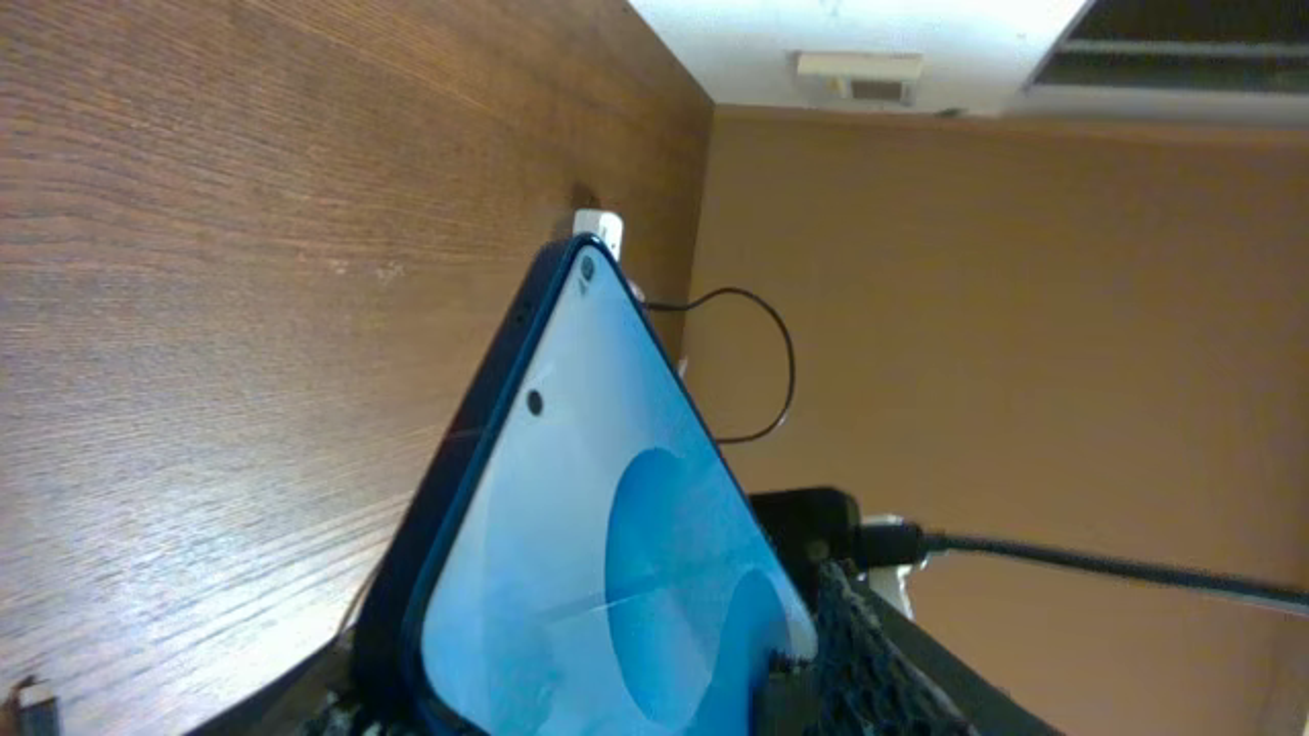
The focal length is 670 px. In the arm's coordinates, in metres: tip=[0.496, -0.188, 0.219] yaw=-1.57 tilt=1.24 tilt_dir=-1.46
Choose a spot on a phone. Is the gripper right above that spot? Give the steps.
Phone: pixel (583, 606)
Spot straight below the gripper: (603, 592)
Error right in the image: about -0.005 m
Error up in the image: about 0.001 m
Image right, in the arm's axes = (cos(yaw), sin(yaw)) = (cos(-1.57), sin(-1.57)) = (0.001, -1.000)
Image up, in the arm's axes = (-sin(yaw), cos(yaw)) = (1.000, 0.001)
Move = error right * image right + error up * image up = -0.005 * (0.001, -1.000) + 0.001 * (1.000, 0.001) = (0.001, 0.005) m
Target = tip + move = (0.496, -0.188) + (0.001, 0.005) = (0.497, -0.183) m
Length of the move = sqrt(0.001^2 + 0.005^2) = 0.005 m
Lined up (within 0.02 m)? 0.005 < 0.02, so yes
